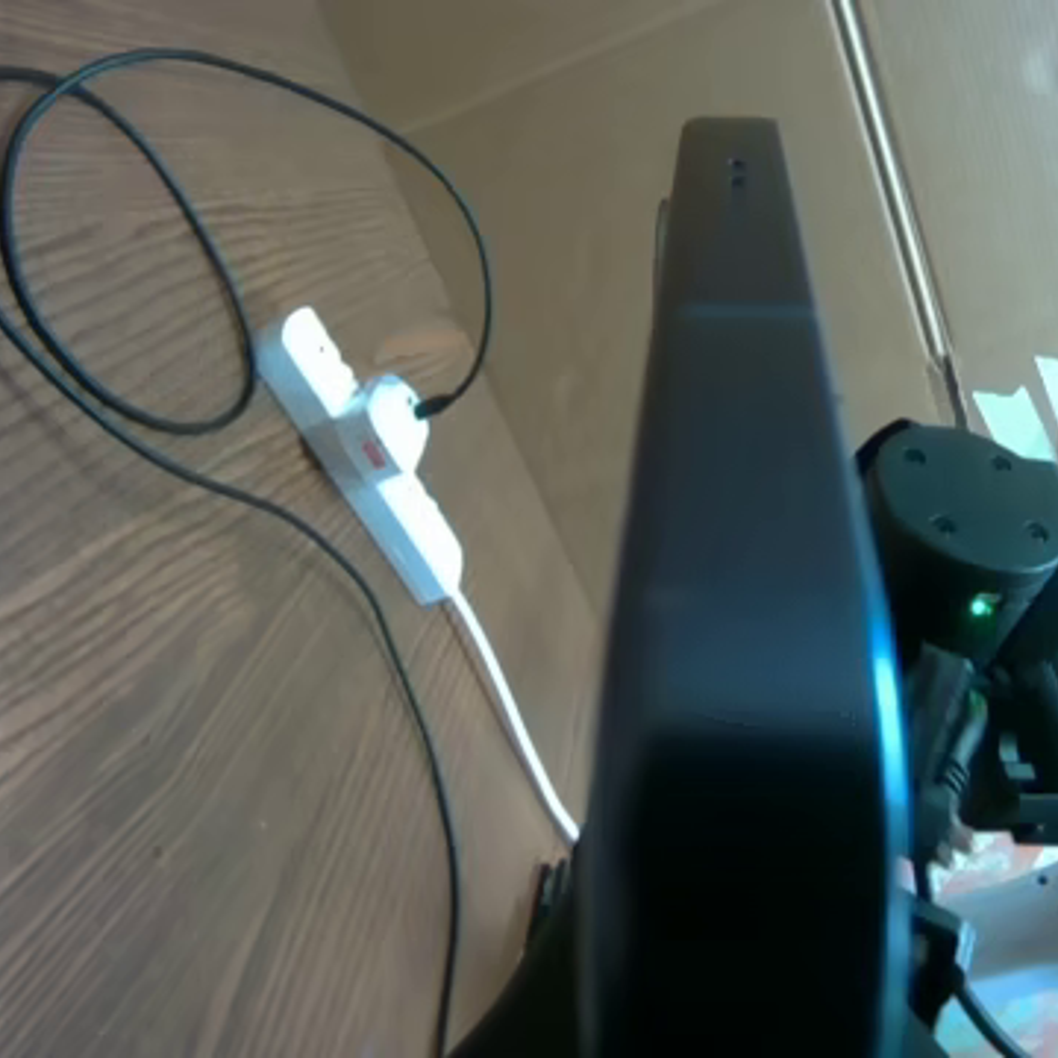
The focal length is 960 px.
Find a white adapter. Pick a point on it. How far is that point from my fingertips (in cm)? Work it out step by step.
Where the fingertips would meet: pixel (660, 869), depth ≈ 9.5 cm
White adapter: pixel (362, 430), depth ≈ 55.5 cm
Forward = object depth - fingertip depth = 55.5 - 9.5 = 46.0 cm
Right of the fingertips ≈ -17.7 cm
Down from the fingertips ≈ -9.2 cm
Straight-line distance = √(forward² + right² + down²) = √(46.0² + (-17.7)² + (-9.2)²) = 50.1 cm
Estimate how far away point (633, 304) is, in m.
0.942
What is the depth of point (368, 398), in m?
0.563
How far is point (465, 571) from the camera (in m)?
0.740
